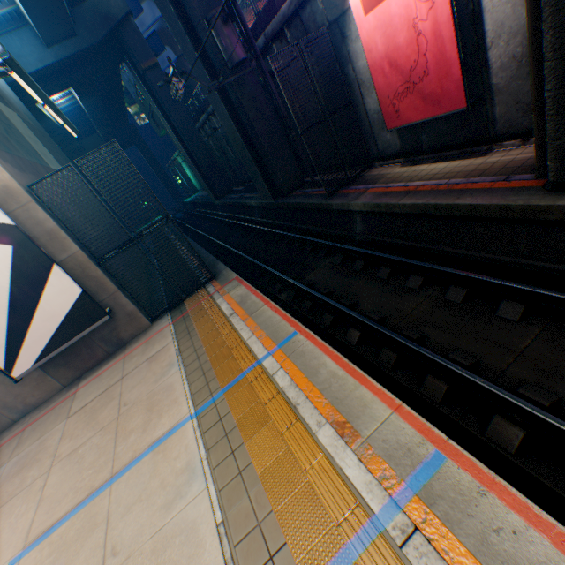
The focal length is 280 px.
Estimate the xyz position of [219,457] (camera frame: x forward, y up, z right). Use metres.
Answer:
(4.00, -2.48, -0.89)

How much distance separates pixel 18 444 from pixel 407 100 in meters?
13.8

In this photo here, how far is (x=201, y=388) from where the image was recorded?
542cm

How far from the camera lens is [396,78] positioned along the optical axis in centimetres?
792

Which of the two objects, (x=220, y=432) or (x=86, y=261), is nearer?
(x=220, y=432)

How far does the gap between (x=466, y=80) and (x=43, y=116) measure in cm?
3602

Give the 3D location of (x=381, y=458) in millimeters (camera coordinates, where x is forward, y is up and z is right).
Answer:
(3039, -1895, 1068)

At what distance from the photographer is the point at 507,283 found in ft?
16.7

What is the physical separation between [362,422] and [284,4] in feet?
43.8

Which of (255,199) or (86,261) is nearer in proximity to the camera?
(86,261)

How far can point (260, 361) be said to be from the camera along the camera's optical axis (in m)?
5.23

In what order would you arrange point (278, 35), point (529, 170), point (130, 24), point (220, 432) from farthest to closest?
point (130, 24)
point (278, 35)
point (529, 170)
point (220, 432)

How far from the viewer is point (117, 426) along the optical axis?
5.68 m

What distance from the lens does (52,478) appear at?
538cm

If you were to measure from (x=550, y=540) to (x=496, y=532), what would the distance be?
1.08 ft

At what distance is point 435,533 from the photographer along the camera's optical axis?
240cm

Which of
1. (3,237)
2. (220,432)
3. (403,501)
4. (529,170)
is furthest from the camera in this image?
(3,237)

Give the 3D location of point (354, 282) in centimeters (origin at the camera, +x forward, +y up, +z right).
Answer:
(801, 1, 204)

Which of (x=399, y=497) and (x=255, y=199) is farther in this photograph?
(x=255, y=199)

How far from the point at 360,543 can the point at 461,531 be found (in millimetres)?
857

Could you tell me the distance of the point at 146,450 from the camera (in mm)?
4758

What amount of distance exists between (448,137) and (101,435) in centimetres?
1171

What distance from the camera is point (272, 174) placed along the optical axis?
1433 cm
